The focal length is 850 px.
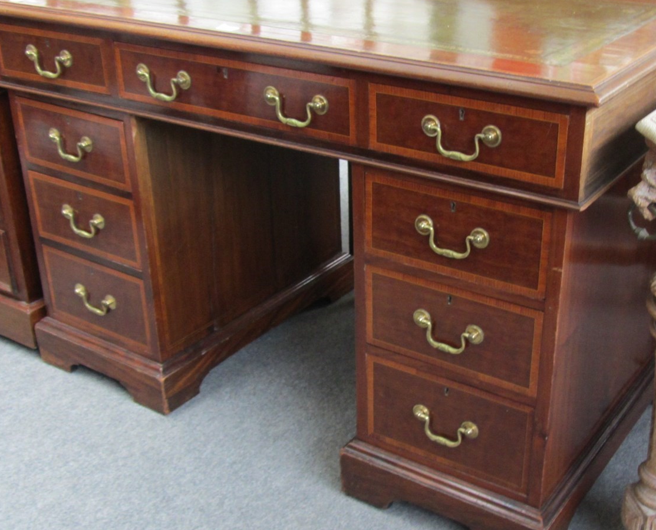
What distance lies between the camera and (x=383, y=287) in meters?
1.47

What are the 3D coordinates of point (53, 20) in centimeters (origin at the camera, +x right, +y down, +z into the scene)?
(-53, -47, 165)

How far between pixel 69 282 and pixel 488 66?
1207 mm

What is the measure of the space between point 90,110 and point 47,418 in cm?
71

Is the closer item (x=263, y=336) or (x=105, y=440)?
(x=105, y=440)

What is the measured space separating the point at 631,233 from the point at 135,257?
1.01 metres

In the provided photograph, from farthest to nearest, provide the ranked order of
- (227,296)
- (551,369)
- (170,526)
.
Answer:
(227,296) > (170,526) > (551,369)

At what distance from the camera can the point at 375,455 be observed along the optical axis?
161 centimetres

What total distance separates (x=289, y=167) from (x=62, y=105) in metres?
0.58

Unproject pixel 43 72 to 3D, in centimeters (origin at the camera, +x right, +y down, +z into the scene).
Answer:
(-58, -39, 175)

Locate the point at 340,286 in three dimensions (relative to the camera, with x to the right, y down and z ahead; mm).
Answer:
(37, 63, 2459)

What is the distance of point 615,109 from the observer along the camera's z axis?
3.99 ft

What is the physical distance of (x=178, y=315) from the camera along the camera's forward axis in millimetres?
1937

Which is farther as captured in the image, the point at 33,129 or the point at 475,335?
the point at 33,129

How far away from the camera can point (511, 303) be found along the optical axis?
1.33 metres

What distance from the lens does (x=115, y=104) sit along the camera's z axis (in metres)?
1.68

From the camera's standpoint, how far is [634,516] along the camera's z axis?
4.72 feet

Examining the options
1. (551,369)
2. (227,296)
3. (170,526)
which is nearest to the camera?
(551,369)

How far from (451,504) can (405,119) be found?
701mm

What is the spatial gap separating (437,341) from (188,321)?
0.73 m

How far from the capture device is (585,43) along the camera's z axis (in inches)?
51.5

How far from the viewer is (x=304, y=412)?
194cm

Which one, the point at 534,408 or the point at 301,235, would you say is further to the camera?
the point at 301,235
